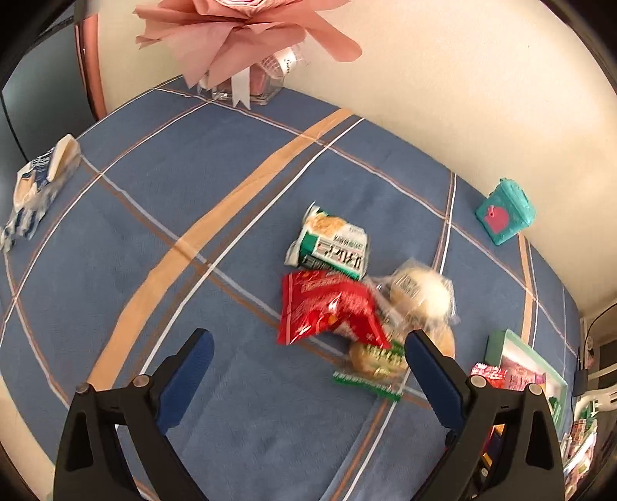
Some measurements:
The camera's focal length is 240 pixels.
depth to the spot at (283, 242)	21.9 centimeters.
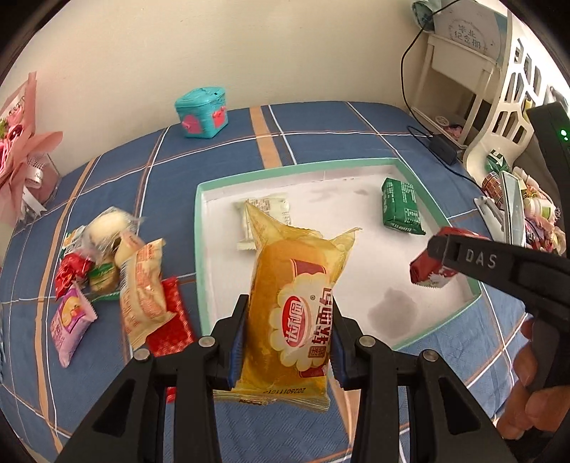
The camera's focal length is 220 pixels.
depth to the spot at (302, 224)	24.8 centimeters.
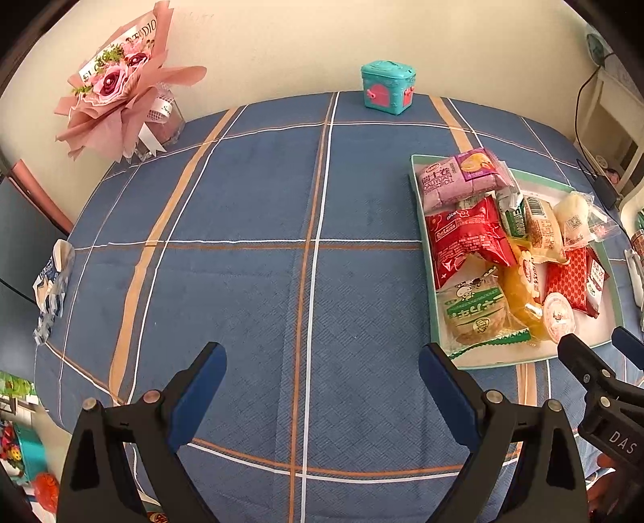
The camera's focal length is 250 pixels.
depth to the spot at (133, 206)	33.4 centimeters.
